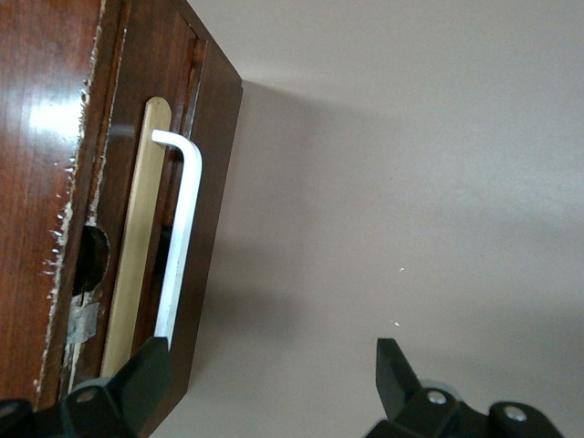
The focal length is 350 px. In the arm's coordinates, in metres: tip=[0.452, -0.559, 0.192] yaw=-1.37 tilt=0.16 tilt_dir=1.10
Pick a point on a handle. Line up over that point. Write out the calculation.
Handle: pixel (162, 137)
Going straight down, the gripper lands at: (309, 284)
Error right in the image ~ -0.074 m
Error up in the image ~ 0.117 m
Image right, in the arm's axes = (cos(yaw), sin(yaw)) = (cos(-1.37), sin(-1.37)) = (0.199, -0.980)
Image up, in the arm's axes = (-sin(yaw), cos(yaw)) = (0.980, 0.199)
Move = error right * image right + error up * image up = -0.074 * (0.199, -0.980) + 0.117 * (0.980, 0.199) = (0.100, 0.096) m
New position = tip + move = (0.452, -0.559) + (0.100, 0.096) = (0.552, -0.463) m
Distance to move = sqrt(0.100**2 + 0.096**2) = 0.139 m
Lined up already (within 0.02 m)? 0.139 >= 0.02, so no
